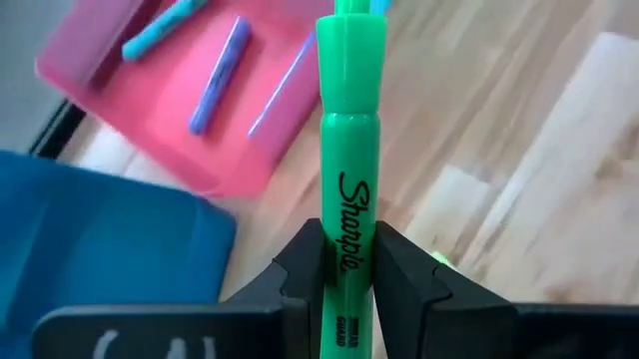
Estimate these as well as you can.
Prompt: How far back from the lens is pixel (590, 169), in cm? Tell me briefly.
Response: From the viewpoint of this photo, pixel (590, 169) is 22.3 centimeters away.

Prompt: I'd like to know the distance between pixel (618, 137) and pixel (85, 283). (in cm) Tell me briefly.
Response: Measured point to point, pixel (618, 137) and pixel (85, 283) are 46.9 centimeters apart.

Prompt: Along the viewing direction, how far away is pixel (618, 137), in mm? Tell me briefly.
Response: Measured from the camera, pixel (618, 137) is 223 millimeters away.

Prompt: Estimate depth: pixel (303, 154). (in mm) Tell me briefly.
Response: In this image, the depth of pixel (303, 154) is roughly 285 millimeters.

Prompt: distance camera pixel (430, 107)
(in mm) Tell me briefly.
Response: The camera sees pixel (430, 107) at a depth of 264 millimeters.

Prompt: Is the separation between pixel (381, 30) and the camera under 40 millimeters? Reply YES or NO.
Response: NO.

